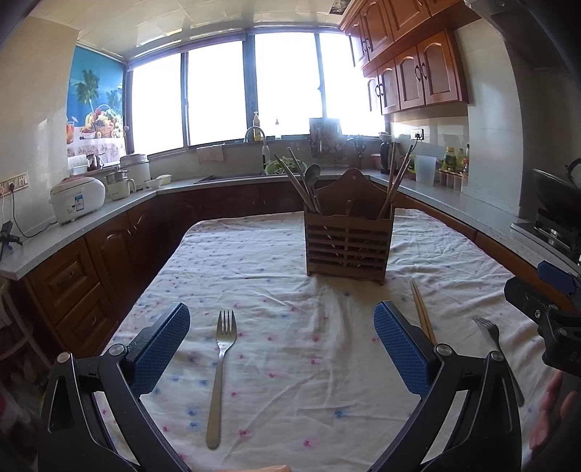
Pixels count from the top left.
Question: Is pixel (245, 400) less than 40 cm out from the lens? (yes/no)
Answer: yes

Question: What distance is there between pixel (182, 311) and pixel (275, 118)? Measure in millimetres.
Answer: ~1972 mm

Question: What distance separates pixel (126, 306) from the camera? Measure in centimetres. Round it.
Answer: ~95 cm

